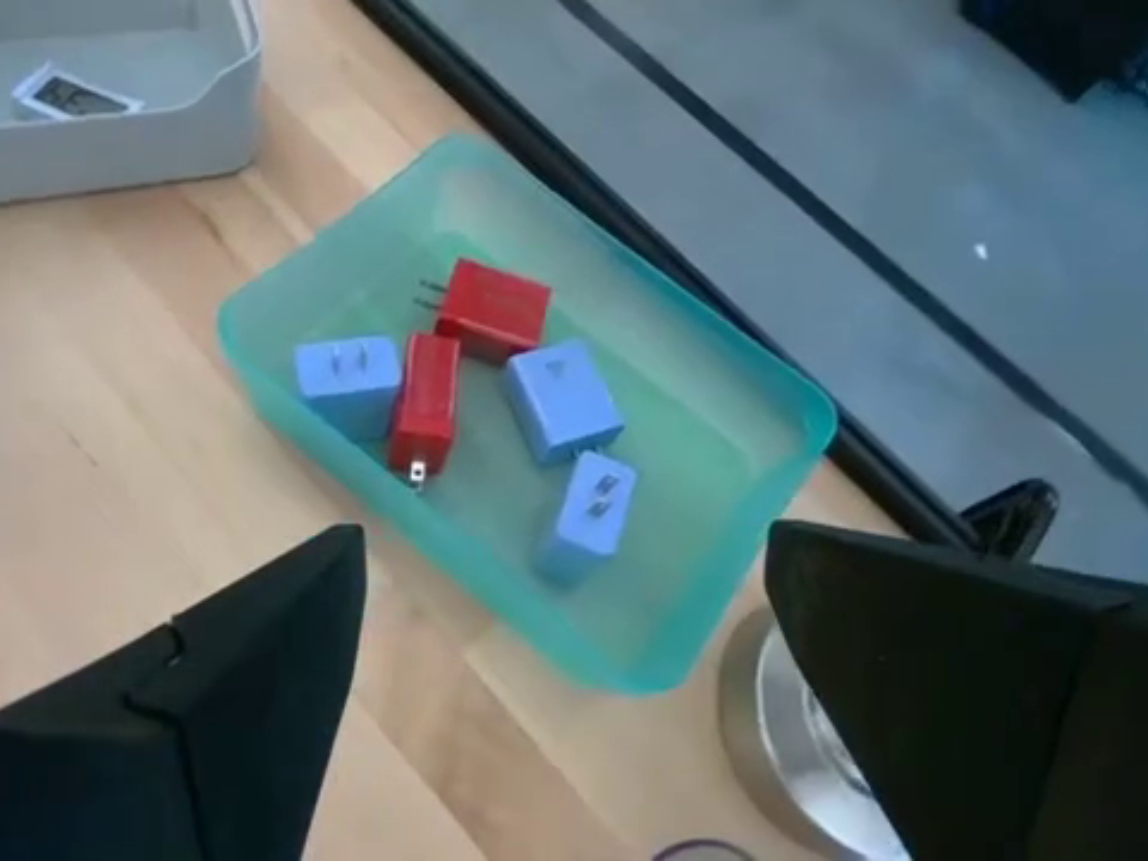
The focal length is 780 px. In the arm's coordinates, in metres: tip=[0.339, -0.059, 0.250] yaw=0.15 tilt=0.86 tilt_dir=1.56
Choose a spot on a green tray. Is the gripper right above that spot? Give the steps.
Green tray: pixel (728, 417)
Spot straight below the gripper: (415, 745)
Offset right in the image ≈ 0.166 m
Offset up in the image ≈ 0.176 m
Image right, in the arm's axes = (cos(yaw), sin(yaw)) = (cos(0.15), sin(0.15)) = (0.989, 0.149)
Image up, in the arm's axes = (-sin(yaw), cos(yaw)) = (-0.149, 0.989)
Move = offset right × image right + offset up × image up = 0.166 × (0.989, 0.149) + 0.176 × (-0.149, 0.989) = (0.138, 0.199) m
New position = tip + move = (0.339, -0.059) + (0.138, 0.199) = (0.477, 0.140) m
Distance to move = √(0.138² + 0.199²) = 0.242 m
Lined up (within 0.02 m)? 0.242 ≥ 0.02, so no
